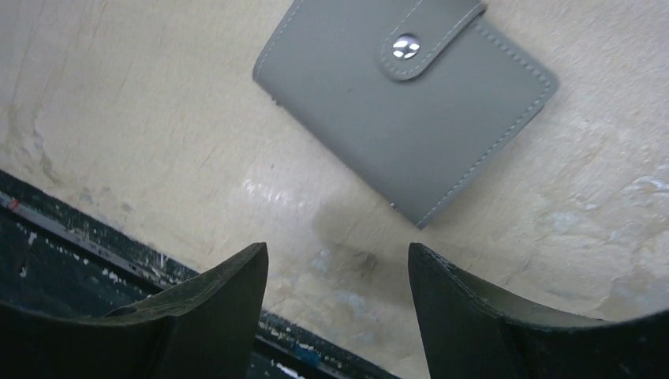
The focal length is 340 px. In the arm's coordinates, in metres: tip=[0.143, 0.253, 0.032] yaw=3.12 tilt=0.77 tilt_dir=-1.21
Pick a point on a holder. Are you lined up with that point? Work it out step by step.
Holder: pixel (406, 103)
Where the gripper would land if it went straight down: (354, 241)
Error right in the picture ≈ 0.028 m
Error up in the picture ≈ 0.063 m
Picture right, in the arm's axes = (cos(yaw), sin(yaw)) = (cos(3.12), sin(3.12)) = (-1.000, 0.022)
Picture up, in the arm's axes = (-sin(yaw), cos(yaw)) = (-0.022, -1.000)
Move = error right × picture right + error up × picture up = 0.028 × (-1.000, 0.022) + 0.063 × (-0.022, -1.000) = (-0.029, -0.062) m
Goal = tip + move = (0.143, 0.253) + (-0.029, -0.062) = (0.114, 0.191) m
Distance to move = √((-0.029)² + (-0.062)²) = 0.068 m
Lined up (within 0.02 m)? 0.068 ≥ 0.02, so no
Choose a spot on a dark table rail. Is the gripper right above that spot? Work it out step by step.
Dark table rail: pixel (71, 261)
Where the gripper would land if it went straight down: (354, 241)
Error right in the picture ≈ -0.204 m
Error up in the picture ≈ -0.031 m
Picture right, in the arm's axes = (cos(yaw), sin(yaw)) = (cos(3.12), sin(3.12)) = (-1.000, 0.022)
Picture up, in the arm's axes = (-sin(yaw), cos(yaw)) = (-0.022, -1.000)
Move = error right × picture right + error up × picture up = -0.204 × (-1.000, 0.022) + (-0.031) × (-0.022, -1.000) = (0.205, 0.027) m
Goal = tip + move = (0.143, 0.253) + (0.205, 0.027) = (0.348, 0.280) m
Distance to move = √(0.205² + 0.027²) = 0.207 m
Lined up (within 0.02 m)? 0.207 ≥ 0.02, so no
